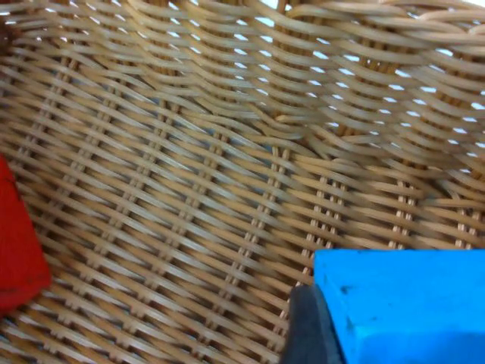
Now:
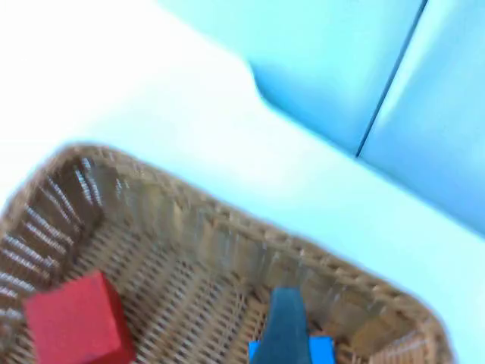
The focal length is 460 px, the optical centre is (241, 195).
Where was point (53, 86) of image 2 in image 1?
out of view
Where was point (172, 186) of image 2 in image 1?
out of view
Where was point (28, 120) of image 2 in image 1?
out of view
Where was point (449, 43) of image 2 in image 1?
out of view
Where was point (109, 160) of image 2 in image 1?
out of view
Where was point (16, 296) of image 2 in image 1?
out of view
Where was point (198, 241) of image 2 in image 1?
[185, 46]
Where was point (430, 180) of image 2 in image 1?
out of view
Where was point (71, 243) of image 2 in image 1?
out of view
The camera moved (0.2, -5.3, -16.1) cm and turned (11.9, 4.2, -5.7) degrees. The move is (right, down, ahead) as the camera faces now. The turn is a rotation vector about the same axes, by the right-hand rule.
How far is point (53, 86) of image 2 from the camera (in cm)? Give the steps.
Match in image 1: out of view, so can't triangulate
Depth by eye ≈ 42.0 cm
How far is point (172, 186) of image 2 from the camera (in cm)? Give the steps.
Match in image 1: out of view, so can't triangulate
Depth by eye ≈ 30.7 cm
